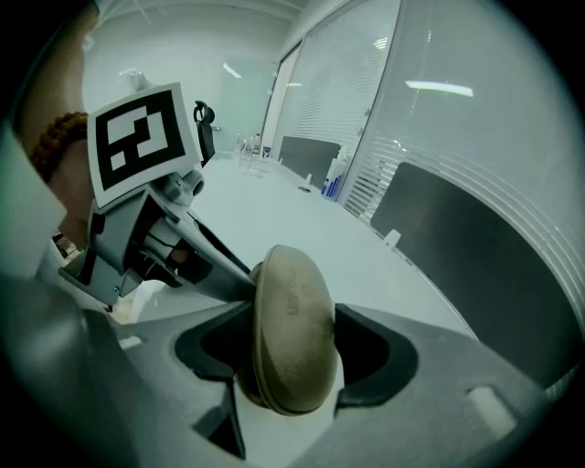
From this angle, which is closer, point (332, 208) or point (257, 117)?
point (332, 208)

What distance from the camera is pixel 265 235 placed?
28.2cm

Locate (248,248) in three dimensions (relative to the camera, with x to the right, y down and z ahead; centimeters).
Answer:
(-8.0, 2.4, 23.8)

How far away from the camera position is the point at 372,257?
319 millimetres

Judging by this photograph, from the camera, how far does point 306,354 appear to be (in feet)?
0.26

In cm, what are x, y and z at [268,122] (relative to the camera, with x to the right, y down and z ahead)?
(-36.4, -165.2, 169.6)

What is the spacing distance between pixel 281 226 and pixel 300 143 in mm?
809

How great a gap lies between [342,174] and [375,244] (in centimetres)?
35.1

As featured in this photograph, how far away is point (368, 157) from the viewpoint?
0.47 meters

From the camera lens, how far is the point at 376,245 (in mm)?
376

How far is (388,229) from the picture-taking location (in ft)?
1.28

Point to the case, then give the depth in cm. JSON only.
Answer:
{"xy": [290, 324], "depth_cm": 9.0}

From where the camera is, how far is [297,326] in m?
0.09

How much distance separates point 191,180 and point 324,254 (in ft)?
0.84

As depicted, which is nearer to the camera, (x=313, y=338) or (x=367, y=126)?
(x=313, y=338)

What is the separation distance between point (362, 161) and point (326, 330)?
0.61 m

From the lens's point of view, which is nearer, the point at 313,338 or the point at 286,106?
the point at 313,338

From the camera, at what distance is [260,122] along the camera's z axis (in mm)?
1891
